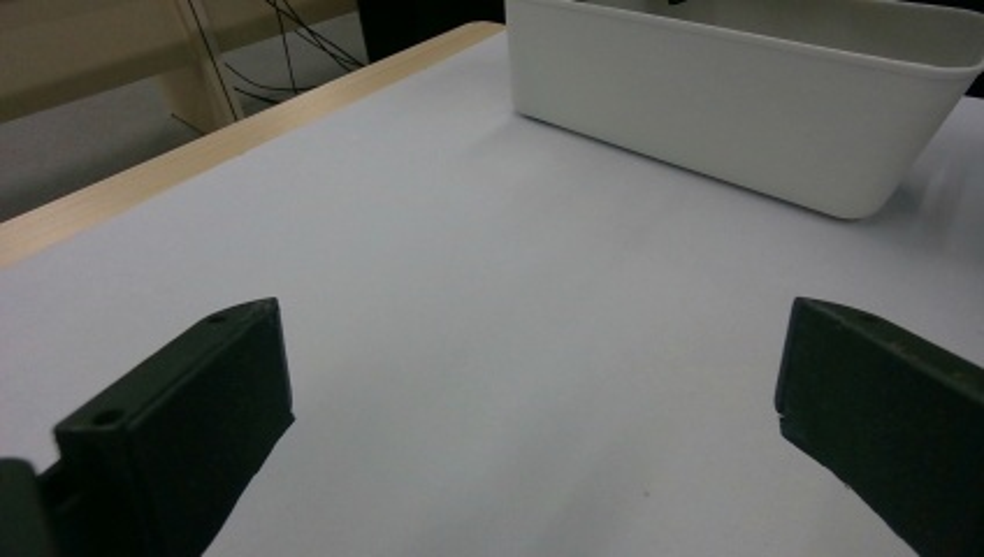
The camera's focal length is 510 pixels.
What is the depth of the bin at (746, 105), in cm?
30.5
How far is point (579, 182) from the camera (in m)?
0.35
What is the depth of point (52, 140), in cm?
180.3
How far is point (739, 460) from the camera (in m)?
0.20
